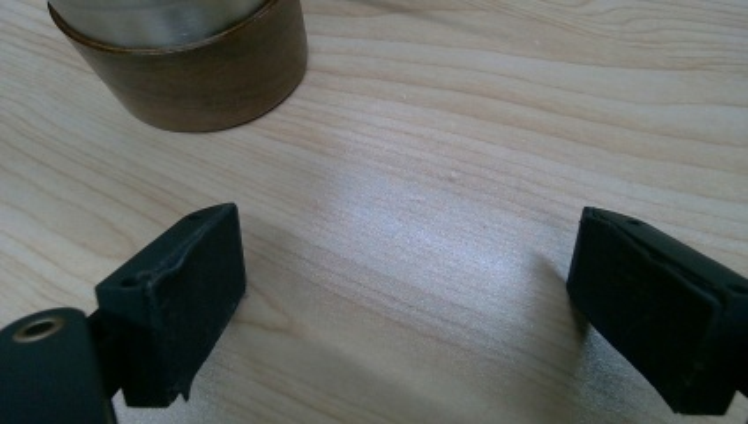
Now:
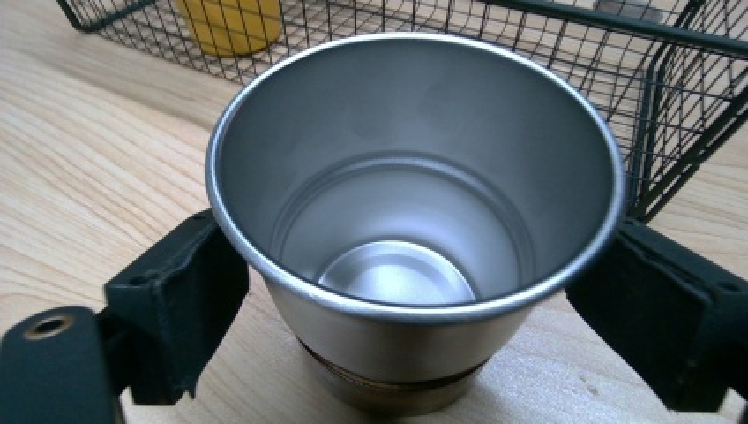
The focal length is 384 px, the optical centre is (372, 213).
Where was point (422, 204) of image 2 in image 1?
out of view
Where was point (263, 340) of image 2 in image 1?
[77, 90]
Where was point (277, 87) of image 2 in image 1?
moved
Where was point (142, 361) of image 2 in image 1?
on the gripper
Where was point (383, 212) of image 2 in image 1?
out of view
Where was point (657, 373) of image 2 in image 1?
on the gripper
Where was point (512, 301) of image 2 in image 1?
moved
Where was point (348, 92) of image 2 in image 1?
out of view
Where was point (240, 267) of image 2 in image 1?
on the gripper
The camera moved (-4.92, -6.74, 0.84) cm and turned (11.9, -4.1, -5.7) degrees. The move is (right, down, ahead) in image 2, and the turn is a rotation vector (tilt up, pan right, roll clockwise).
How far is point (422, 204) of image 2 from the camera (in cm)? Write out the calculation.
In image 1: out of view, so can't triangulate
Estimated depth ≈ 11.6 cm
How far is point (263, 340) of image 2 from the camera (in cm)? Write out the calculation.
In image 1: (77, 90)
Lens distortion: small
Corrected for the turn = (77, 90) rotated by (-11.9, 4.1, 5.7) degrees = (139, 153)
Parallax in y = 153 - 340 = -187 px
Pixels from centre = 153 - 213 = -60 px
Depth = (focal length · move down - pixels from centre · move ahead) / parallax = (384 · (-6.74) - (-60) · 0.84) / (-187) = (-2588.16 - (-50.4)) / (-187) = -2537.76 / (-187) = 13.6 cm
